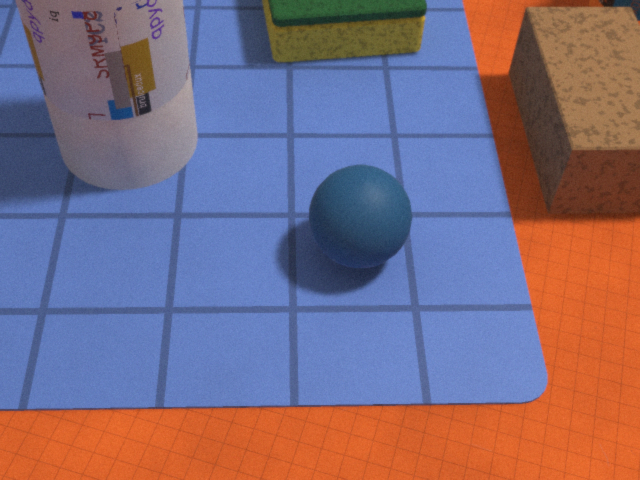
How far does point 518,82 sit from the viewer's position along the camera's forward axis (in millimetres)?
395

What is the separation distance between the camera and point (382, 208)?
0.305 m

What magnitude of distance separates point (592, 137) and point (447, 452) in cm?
13.6

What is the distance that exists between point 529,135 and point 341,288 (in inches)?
4.75

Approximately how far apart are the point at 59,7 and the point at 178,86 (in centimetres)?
6.1

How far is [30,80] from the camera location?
39.5 cm

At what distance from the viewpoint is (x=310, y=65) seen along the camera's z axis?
0.409 m

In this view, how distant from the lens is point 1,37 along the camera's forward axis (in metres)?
0.414

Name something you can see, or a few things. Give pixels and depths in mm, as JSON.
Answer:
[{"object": "ball", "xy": [360, 216], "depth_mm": 304}]

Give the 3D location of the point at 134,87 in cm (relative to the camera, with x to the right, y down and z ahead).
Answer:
(-6.9, -5.7, 31.4)

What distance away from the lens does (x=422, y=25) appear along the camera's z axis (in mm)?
403

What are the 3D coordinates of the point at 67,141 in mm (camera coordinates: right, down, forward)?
(-103, -40, 341)

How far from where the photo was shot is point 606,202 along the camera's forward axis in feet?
1.150

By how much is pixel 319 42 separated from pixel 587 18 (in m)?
0.123

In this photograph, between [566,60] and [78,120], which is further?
[566,60]

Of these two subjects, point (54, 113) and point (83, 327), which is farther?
point (54, 113)

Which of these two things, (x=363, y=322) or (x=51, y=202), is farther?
(x=51, y=202)

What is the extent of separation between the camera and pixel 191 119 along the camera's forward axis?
0.356m
